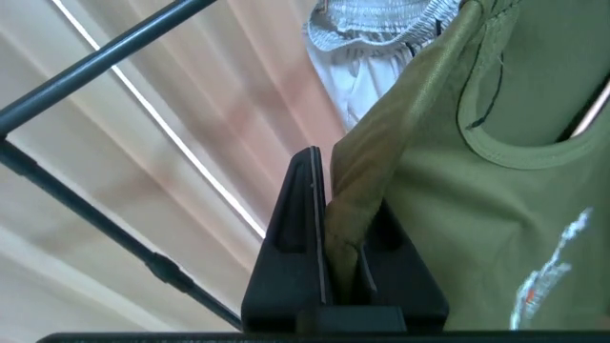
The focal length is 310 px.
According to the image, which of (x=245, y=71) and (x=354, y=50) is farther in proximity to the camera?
(x=245, y=71)

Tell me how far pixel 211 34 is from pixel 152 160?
1.009 ft

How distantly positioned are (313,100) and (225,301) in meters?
0.680

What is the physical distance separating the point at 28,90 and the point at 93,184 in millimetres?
214

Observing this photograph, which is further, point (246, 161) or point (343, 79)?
point (246, 161)

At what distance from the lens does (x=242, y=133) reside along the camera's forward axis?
2.424ft

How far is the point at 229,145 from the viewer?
2.435ft

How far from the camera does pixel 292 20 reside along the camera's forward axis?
644 mm

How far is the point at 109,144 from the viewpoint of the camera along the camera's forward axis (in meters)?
0.659

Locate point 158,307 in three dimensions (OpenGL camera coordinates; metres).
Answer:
(-0.422, -0.410, -0.898)

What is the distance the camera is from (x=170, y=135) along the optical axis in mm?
670

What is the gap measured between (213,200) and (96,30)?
42.7 centimetres

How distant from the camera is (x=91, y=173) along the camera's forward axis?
65.7cm

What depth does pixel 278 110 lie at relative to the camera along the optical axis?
0.751m

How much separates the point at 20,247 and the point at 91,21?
52.4cm

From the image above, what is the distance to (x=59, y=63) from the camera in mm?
542

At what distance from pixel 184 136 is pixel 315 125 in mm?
321

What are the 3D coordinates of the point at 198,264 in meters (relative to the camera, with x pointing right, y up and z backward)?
(-0.295, -0.274, -0.875)

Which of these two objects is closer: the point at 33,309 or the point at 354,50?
the point at 354,50

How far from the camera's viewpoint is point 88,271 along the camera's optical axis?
76.2 cm

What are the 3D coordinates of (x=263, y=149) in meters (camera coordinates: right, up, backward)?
(-0.096, 0.048, -0.773)
